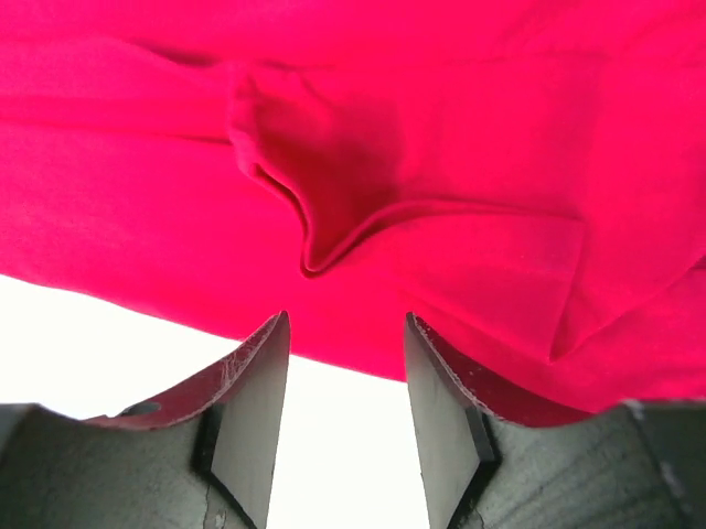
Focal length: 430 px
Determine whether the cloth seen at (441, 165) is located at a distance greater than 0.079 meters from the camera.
yep

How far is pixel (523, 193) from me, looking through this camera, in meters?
0.169 meters

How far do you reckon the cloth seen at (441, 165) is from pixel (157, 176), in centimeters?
16.2 centimeters

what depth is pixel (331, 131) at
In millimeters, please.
191 millimeters

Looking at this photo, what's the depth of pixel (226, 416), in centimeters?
7.5 centimeters

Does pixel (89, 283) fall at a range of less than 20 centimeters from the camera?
nope

